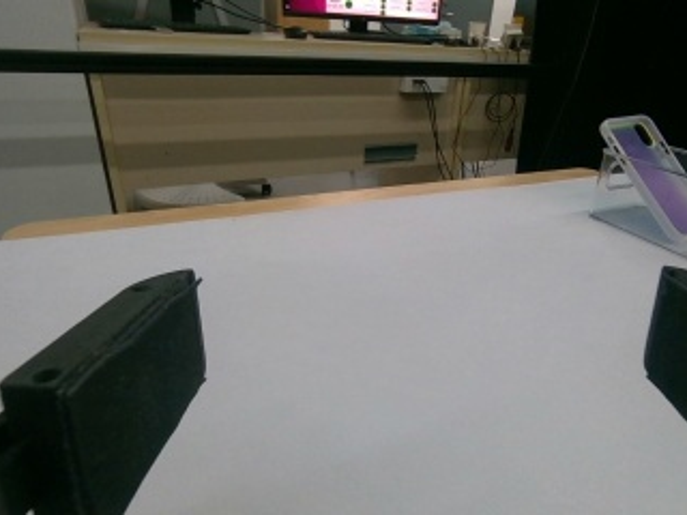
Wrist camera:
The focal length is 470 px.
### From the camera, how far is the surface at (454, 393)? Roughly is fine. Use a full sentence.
From where the picture was taken, the surface at (454, 393) is about 9 in away.

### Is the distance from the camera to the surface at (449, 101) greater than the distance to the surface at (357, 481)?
yes

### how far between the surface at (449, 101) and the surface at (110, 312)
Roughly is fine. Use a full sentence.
The surface at (449, 101) and the surface at (110, 312) sit about 67 in from each other.

